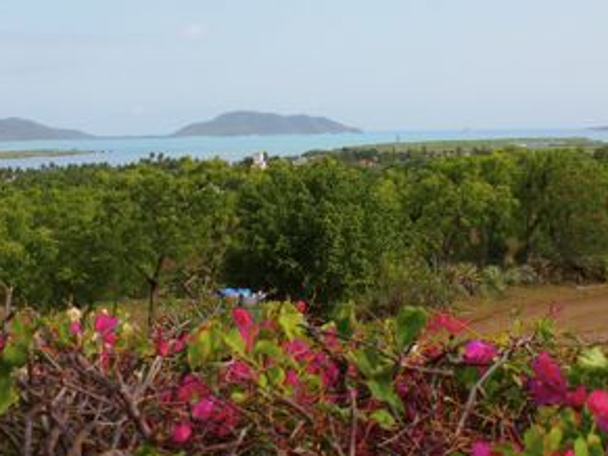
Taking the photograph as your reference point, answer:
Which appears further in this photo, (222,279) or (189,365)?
(222,279)

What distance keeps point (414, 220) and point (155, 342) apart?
21108 mm

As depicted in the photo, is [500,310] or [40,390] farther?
[500,310]

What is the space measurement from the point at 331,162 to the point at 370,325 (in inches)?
625

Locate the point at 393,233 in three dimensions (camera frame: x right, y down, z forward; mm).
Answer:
(1663, 90, 18280)

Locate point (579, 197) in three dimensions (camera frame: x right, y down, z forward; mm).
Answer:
(6382, -715, 22939)

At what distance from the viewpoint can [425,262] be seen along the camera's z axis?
21.1 meters

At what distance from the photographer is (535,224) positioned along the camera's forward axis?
946 inches

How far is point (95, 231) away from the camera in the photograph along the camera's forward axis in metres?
17.0

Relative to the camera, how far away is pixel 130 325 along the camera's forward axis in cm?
229

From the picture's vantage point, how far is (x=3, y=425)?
1.37 m

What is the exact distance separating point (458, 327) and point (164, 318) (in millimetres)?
644

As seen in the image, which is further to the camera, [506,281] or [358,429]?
[506,281]

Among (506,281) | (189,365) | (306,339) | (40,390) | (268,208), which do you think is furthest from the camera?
(506,281)

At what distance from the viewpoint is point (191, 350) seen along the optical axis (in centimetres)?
158

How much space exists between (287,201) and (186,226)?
1838 mm

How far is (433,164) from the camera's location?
1044 inches

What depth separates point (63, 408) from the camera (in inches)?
52.8

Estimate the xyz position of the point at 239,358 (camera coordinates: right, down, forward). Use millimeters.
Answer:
(-109, 218, 1645)

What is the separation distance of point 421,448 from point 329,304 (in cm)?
1490

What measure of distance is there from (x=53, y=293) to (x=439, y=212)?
943 centimetres

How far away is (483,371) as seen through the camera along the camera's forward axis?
166cm

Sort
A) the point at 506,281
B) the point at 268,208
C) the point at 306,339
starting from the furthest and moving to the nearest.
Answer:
1. the point at 506,281
2. the point at 268,208
3. the point at 306,339
